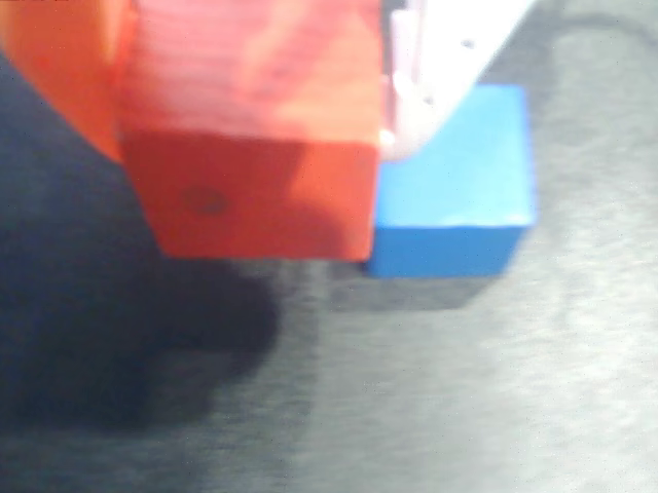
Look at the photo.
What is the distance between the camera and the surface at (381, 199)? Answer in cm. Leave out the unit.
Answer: 12.9
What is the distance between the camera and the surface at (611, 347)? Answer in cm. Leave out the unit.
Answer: 14.6
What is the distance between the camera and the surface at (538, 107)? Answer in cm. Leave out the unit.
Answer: 17.4
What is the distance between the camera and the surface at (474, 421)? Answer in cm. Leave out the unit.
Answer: 13.9
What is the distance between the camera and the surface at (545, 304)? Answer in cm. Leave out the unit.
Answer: 15.0
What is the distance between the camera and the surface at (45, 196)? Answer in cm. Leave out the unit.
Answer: 16.3
